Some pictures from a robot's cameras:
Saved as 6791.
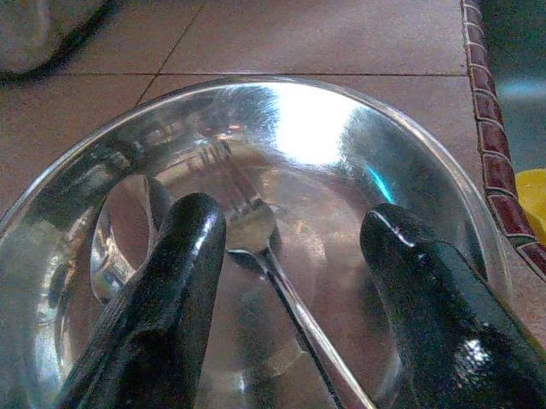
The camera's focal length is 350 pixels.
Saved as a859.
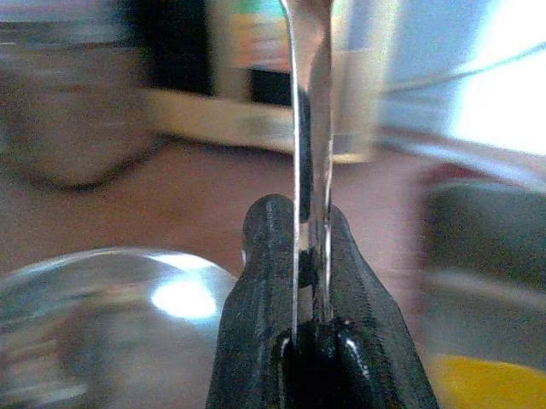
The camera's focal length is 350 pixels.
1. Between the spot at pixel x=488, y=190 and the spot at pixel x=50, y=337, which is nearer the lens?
The spot at pixel x=50, y=337.
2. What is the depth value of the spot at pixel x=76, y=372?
16.3cm.
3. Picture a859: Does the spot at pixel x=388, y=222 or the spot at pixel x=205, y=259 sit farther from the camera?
The spot at pixel x=388, y=222.
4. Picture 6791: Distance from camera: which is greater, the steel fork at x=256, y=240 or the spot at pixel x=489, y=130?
The spot at pixel x=489, y=130.
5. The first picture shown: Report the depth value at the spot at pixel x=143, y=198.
13.5cm.
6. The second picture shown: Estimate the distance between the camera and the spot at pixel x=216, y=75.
29.5cm.
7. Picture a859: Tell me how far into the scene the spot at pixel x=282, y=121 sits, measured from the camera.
30.3cm.
